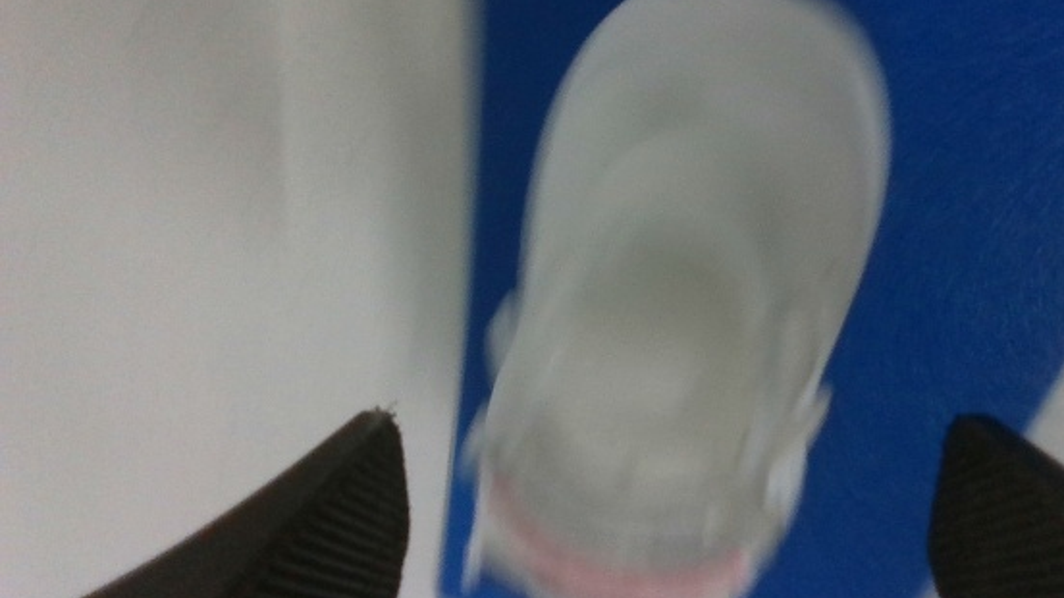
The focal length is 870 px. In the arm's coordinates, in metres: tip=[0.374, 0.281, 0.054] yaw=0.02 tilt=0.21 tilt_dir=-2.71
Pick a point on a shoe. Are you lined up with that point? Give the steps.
Shoe: at (673, 282)
Where the gripper would land: (694, 346)
Error right in the picture ≈ -0.004 m
Error up in the picture ≈ 0.012 m
Picture right, in the arm's axes = (cos(yaw), sin(yaw)) = (cos(0.02), sin(0.02)) = (1.000, 0.020)
Picture up, in the arm's axes = (-sin(yaw), cos(yaw)) = (-0.020, 1.000)
Move = error right * picture right + error up * picture up = -0.004 * (1.000, 0.020) + 0.012 * (-0.020, 1.000) = (-0.004, 0.012) m
New position = tip + move = (0.374, 0.281) + (-0.004, 0.012) = (0.370, 0.293) m
Length of the move = sqrt((-0.004)^2 + 0.012^2) = 0.013 m
Lined up (within 0.02 m)? 0.013 < 0.02, so yes
